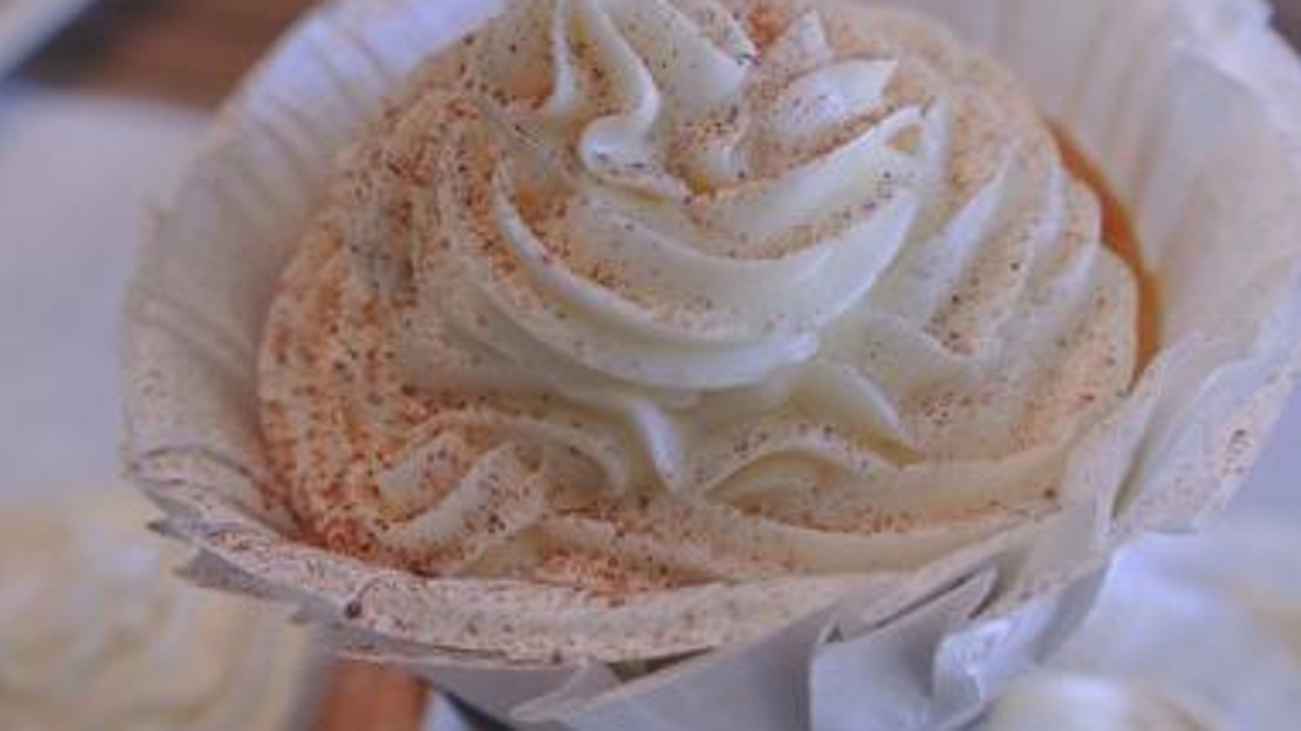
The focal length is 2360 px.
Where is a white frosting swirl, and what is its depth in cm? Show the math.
Location: (694, 295)
Edge pixels: (271, 329), (1125, 268)
Size in the image = sqrt((1125 - 271)^2 + (329 - 268)^2) = 856 px
Actual size: about 5.6 cm
Depth = focal length * actual size / size in the image = 2360 * 5.6 / 856 = 15.4 cm
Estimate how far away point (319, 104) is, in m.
0.18
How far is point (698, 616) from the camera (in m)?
0.14
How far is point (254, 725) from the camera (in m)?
0.20
